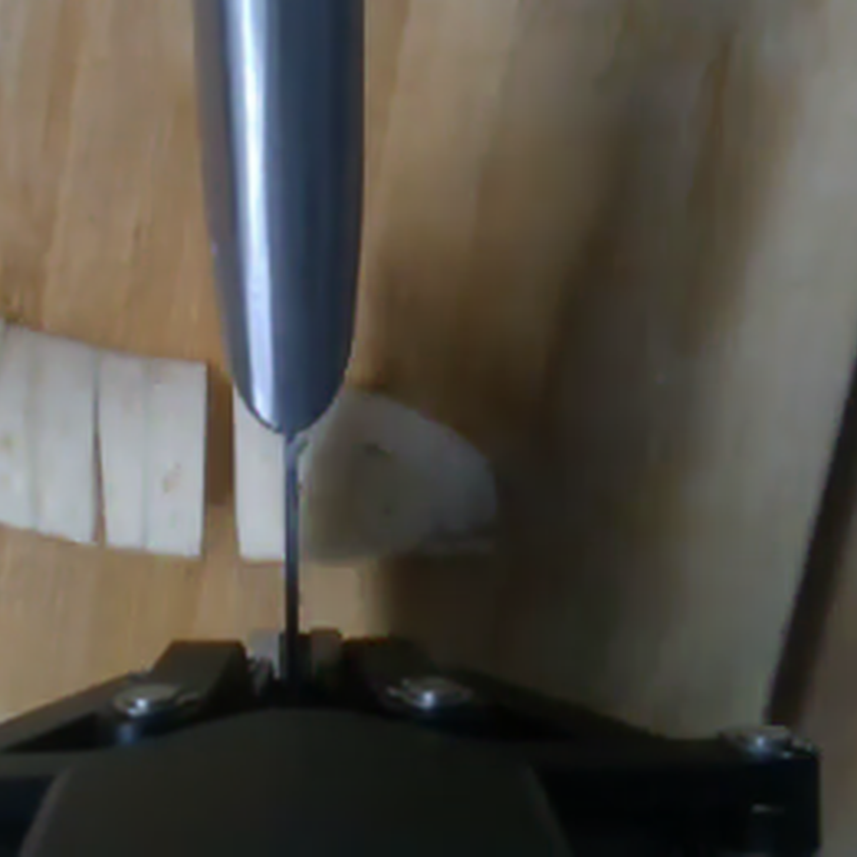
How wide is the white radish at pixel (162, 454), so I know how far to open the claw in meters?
0.019
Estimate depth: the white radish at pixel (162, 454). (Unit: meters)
0.276
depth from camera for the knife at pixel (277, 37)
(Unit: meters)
0.143
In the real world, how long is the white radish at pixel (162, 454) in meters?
0.036
